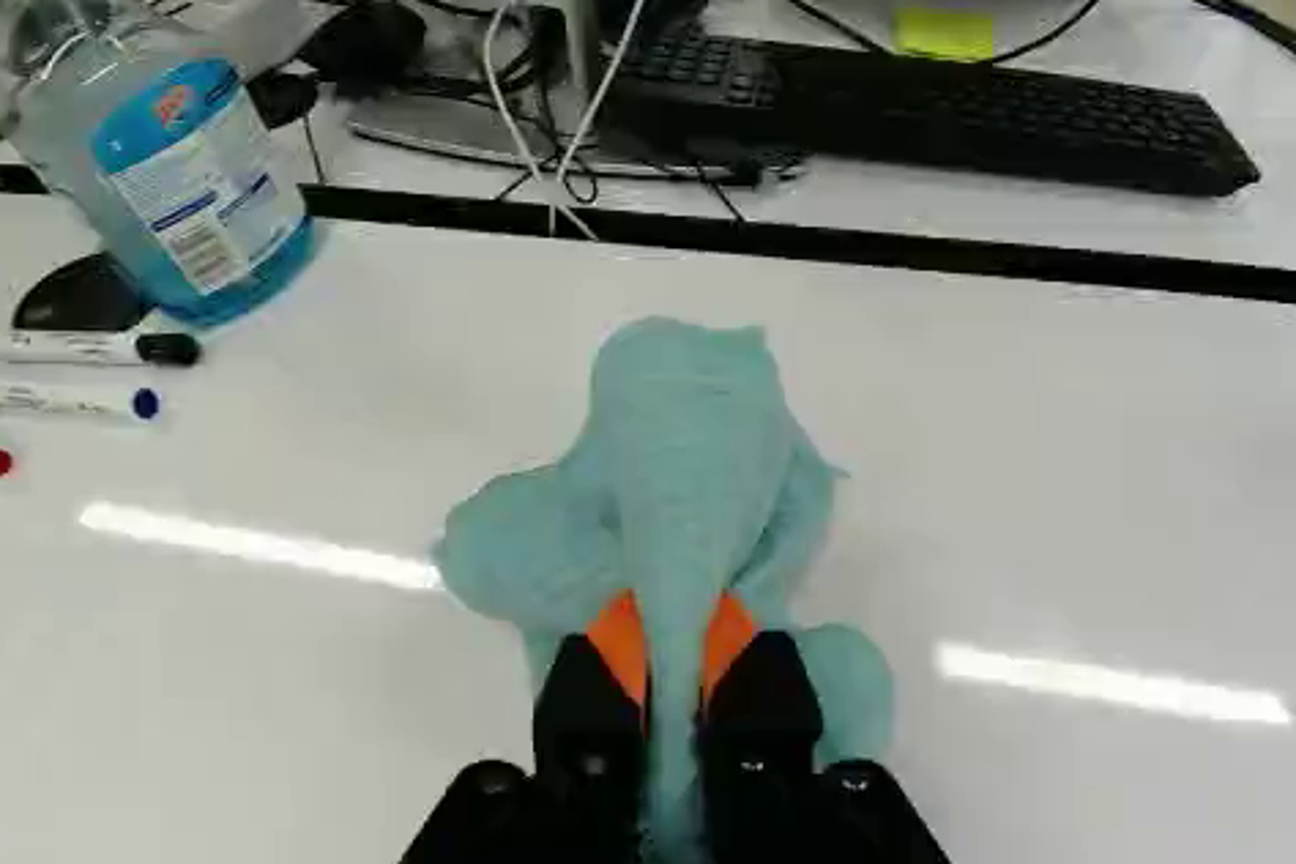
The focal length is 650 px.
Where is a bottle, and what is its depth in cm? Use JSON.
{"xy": [135, 121], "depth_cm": 30.3}
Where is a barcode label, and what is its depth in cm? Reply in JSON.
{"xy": [200, 247], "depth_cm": 35.1}
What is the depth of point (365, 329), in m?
0.383
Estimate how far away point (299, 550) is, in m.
0.307
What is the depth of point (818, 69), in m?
0.470
